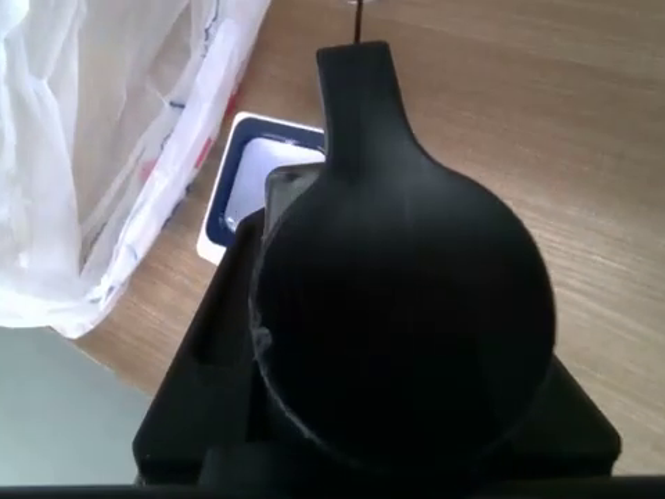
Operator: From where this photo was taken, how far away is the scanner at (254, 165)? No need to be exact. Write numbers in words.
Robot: thirteen inches
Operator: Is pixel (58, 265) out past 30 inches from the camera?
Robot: nope
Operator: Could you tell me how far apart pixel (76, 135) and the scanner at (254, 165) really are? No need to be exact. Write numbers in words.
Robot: six inches
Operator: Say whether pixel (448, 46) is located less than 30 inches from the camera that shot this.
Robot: yep
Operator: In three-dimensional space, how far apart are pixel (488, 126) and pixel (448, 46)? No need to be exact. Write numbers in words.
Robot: three inches
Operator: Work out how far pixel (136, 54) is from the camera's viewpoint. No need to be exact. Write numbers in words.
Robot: fifteen inches
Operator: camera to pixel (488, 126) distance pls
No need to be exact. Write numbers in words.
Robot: thirteen inches
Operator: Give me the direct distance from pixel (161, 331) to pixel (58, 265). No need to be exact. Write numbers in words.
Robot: four inches
